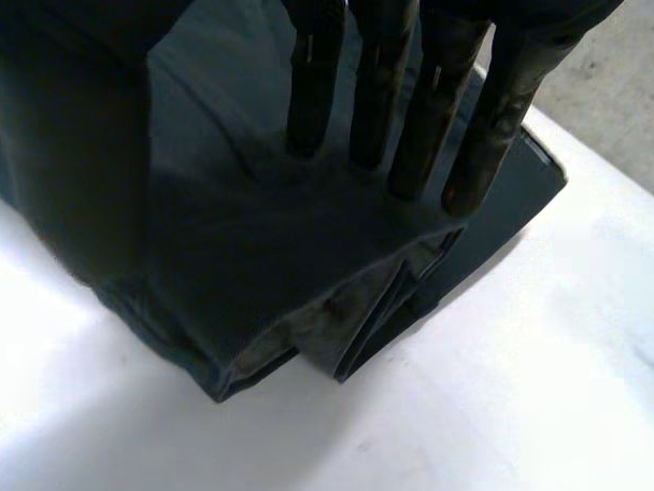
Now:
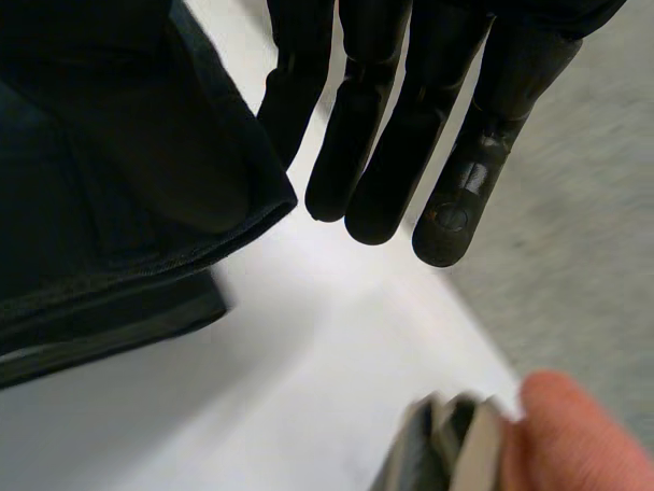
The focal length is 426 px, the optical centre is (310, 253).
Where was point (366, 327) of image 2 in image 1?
[606, 248]
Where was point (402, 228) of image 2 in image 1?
[603, 162]
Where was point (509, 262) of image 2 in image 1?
out of view
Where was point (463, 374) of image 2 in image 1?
out of view
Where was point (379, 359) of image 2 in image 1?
[629, 274]
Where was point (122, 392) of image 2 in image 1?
[455, 292]
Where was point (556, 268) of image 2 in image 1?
out of view
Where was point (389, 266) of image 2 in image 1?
[605, 196]
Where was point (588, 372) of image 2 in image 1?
out of view
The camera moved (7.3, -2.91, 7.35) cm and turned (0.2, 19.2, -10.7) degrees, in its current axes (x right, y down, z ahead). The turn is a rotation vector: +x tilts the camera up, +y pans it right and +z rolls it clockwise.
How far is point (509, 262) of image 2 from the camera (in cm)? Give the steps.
Match in image 1: out of view, so can't triangulate
Depth ≈ 55.2 cm
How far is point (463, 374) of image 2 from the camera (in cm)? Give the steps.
Match in image 1: out of view, so can't triangulate
Depth ≈ 44.9 cm
